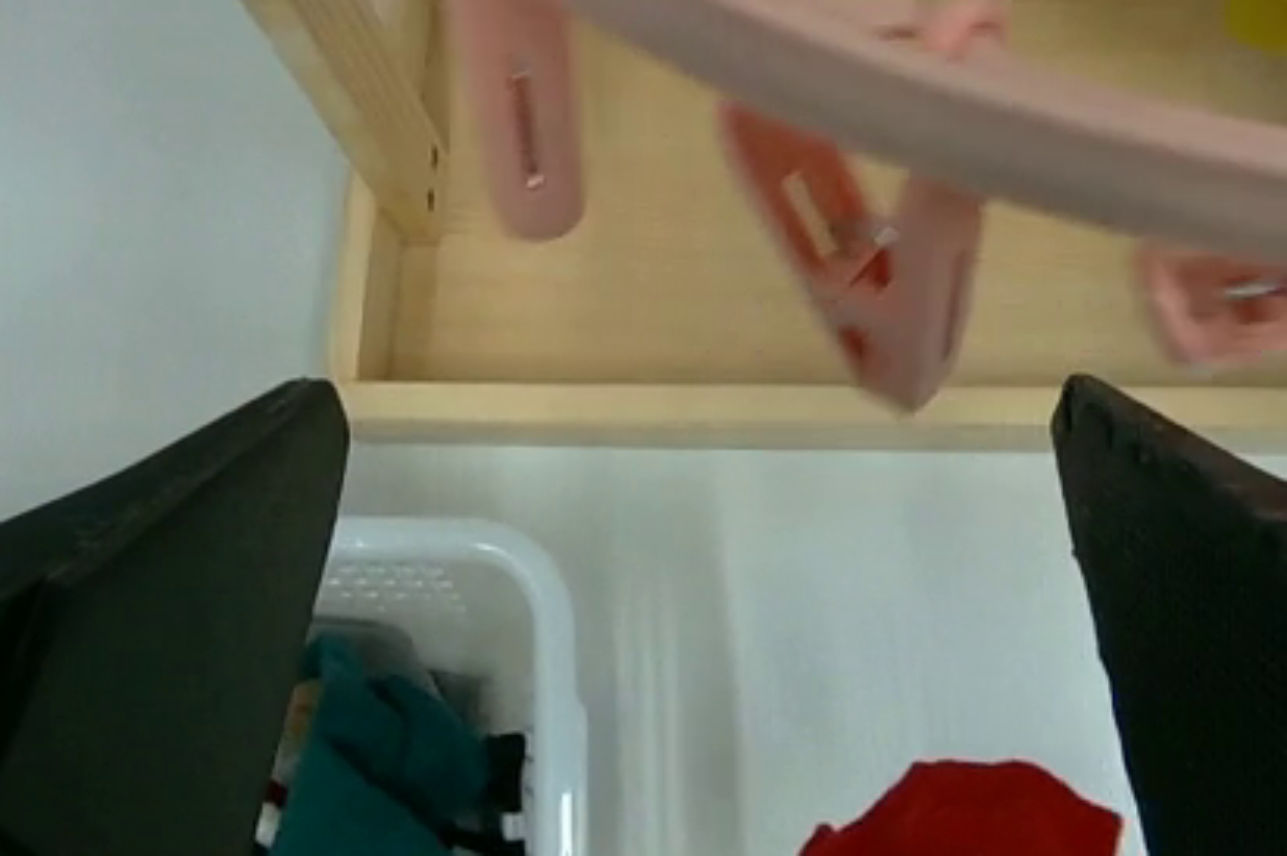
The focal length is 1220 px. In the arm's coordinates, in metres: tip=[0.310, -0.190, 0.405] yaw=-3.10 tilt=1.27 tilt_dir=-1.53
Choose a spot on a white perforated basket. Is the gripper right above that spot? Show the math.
White perforated basket: pixel (479, 595)
Spot straight below the gripper: (714, 666)
Offset right in the image ≈ -0.087 m
Offset up in the image ≈ 0.021 m
Image right, in the arm's axes = (cos(yaw), sin(yaw)) = (cos(-3.10), sin(-3.10)) = (-0.999, -0.042)
Image up, in the arm's axes = (-sin(yaw), cos(yaw)) = (0.042, -0.999)
Move = offset right * image right + offset up * image up = -0.087 * (-0.999, -0.042) + 0.021 * (0.042, -0.999) = (0.088, -0.017) m
New position = tip + move = (0.310, -0.190) + (0.088, -0.017) = (0.398, -0.207) m
Distance to move = sqrt(0.088^2 + (-0.017)^2) = 0.090 m
Lined up (within 0.02 m)? 0.090 >= 0.02, so no
